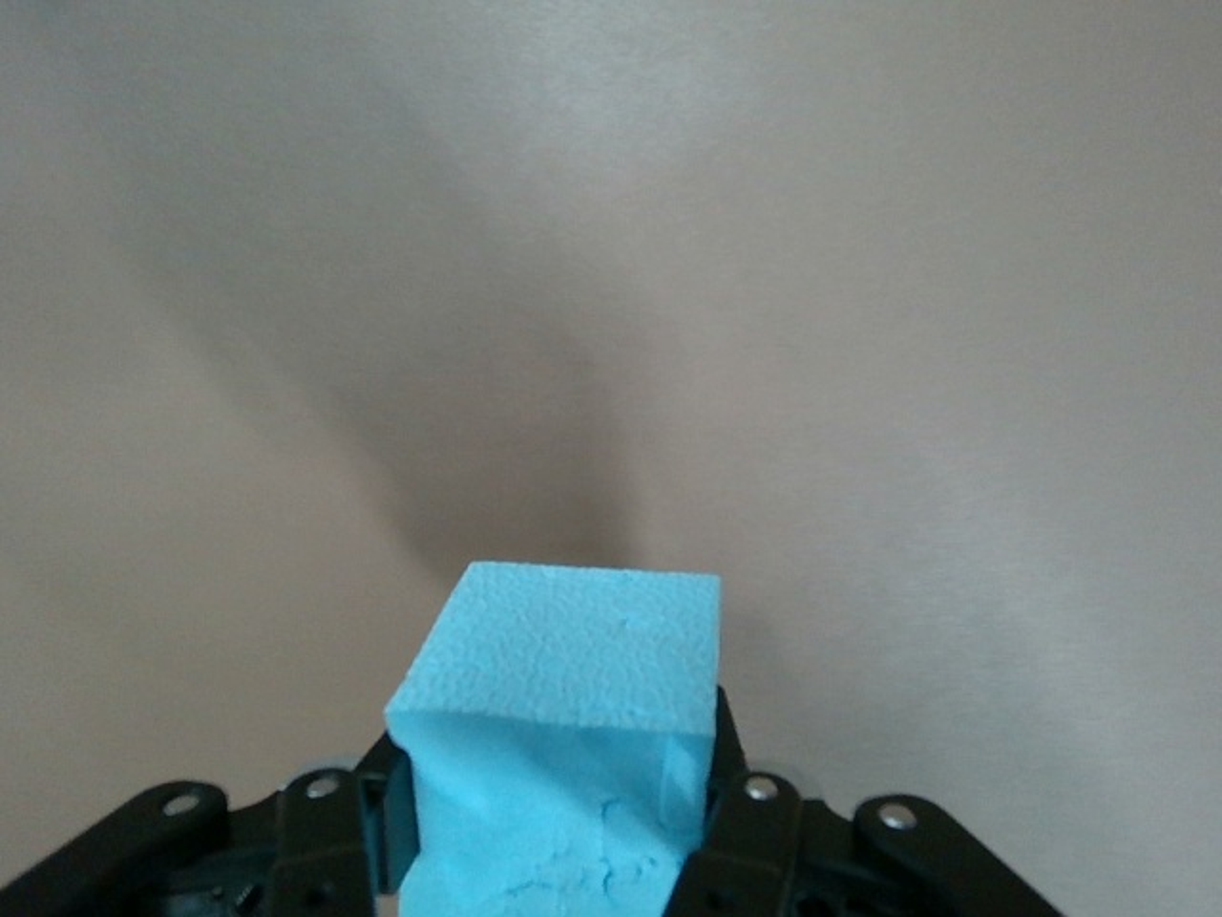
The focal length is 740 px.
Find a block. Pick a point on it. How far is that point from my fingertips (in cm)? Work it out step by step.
Where the fingertips would meet: pixel (570, 746), depth ≈ 16.4 cm
Block: pixel (554, 711), depth ≈ 12.4 cm
Forward = object depth − fingertip depth = 12.4 − 16.4 = -4.0 cm
Right of the fingertips ≈ 0.0 cm
Down from the fingertips ≈ -2.1 cm
Total distance = √(forward² + right² + down²) = √((-4.0)² + 0.0² + (-2.1)²) = 4.5 cm
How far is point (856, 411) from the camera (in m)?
0.223
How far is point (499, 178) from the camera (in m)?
0.219
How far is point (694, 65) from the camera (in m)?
0.207
